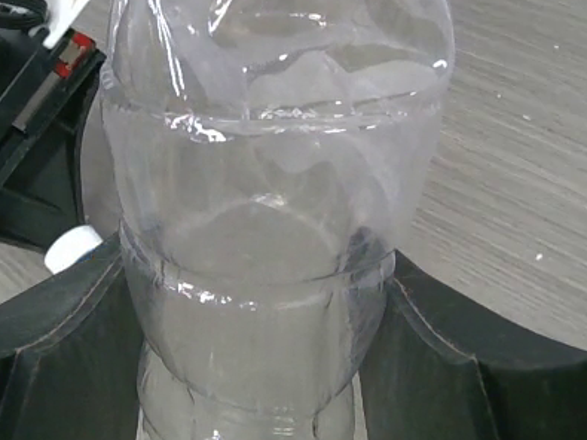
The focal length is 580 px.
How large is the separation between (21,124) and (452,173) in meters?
0.224

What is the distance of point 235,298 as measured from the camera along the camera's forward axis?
0.108 metres

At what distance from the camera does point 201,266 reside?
10.6 cm

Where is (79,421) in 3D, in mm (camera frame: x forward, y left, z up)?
(89, 33, -30)

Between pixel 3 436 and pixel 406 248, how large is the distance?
26.2 cm

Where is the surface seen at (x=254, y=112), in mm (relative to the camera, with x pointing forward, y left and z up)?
(91, 6, 17)

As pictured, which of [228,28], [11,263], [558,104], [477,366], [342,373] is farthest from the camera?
[558,104]

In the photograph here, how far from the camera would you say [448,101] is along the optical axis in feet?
1.162

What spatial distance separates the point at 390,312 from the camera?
104mm

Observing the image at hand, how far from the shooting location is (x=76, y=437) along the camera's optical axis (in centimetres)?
8.8

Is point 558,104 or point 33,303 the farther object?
point 558,104

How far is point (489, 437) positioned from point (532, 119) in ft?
1.037

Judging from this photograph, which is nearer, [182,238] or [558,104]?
[182,238]

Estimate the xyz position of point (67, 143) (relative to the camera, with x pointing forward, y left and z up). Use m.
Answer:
(0.267, 0.107, 0.036)

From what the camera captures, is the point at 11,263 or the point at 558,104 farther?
the point at 558,104

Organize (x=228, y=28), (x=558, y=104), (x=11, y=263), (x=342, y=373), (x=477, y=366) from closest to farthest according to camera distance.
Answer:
(x=477, y=366), (x=228, y=28), (x=342, y=373), (x=11, y=263), (x=558, y=104)

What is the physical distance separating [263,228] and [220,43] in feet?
0.104

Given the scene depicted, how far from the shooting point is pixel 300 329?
11.3cm

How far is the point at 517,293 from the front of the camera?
29.2 cm

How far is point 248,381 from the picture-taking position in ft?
0.386

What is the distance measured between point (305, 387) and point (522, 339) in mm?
52

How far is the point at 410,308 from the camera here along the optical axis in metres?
0.094

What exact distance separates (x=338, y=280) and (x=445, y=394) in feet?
0.124
